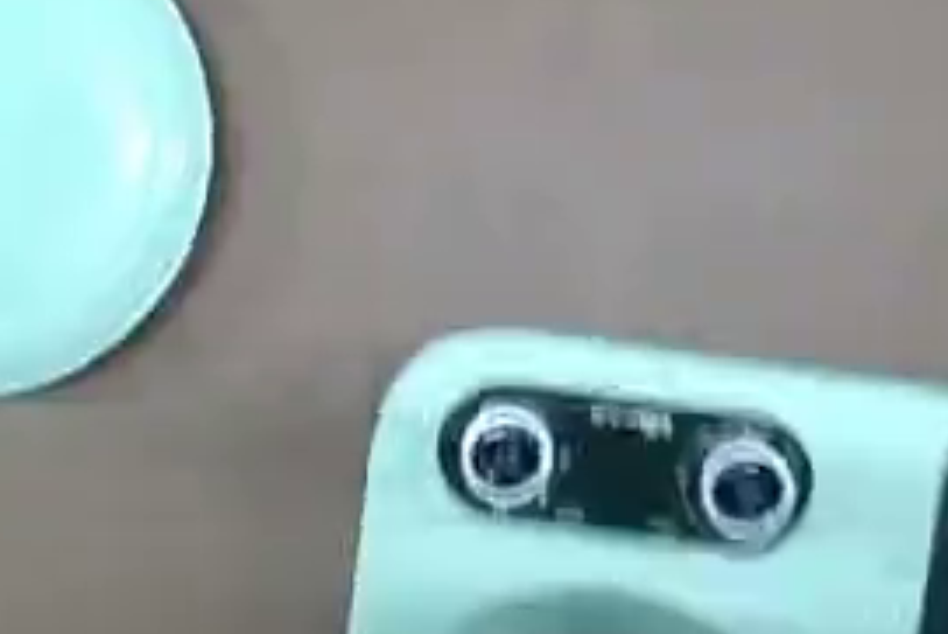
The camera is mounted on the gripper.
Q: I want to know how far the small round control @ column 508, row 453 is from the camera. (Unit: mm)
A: around 473mm
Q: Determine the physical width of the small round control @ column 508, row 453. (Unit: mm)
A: around 33mm
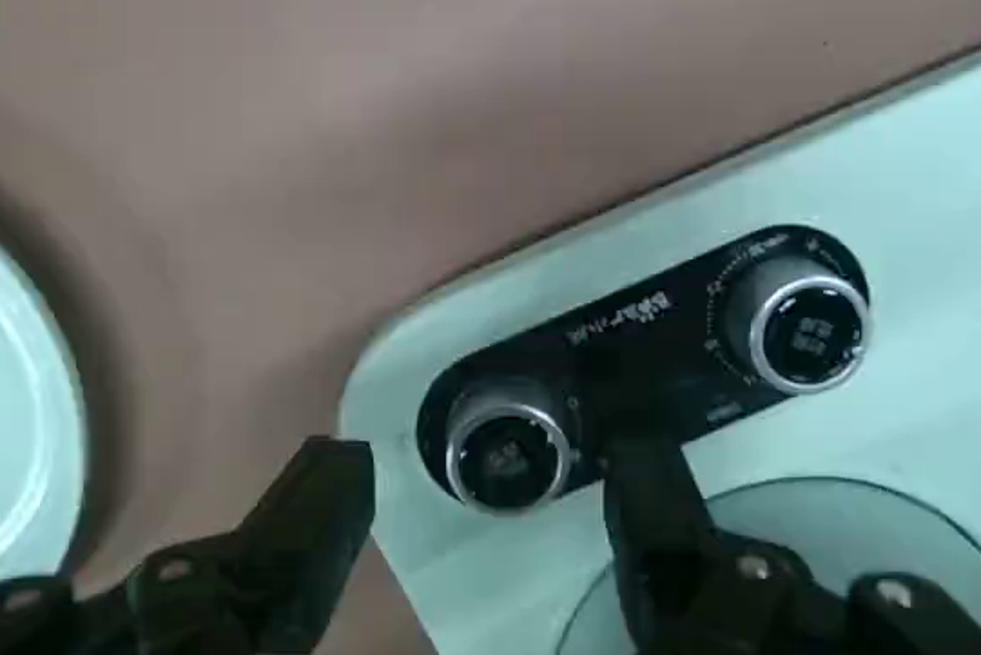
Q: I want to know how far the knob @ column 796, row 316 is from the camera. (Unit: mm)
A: around 168mm
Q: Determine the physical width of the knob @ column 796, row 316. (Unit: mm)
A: around 34mm
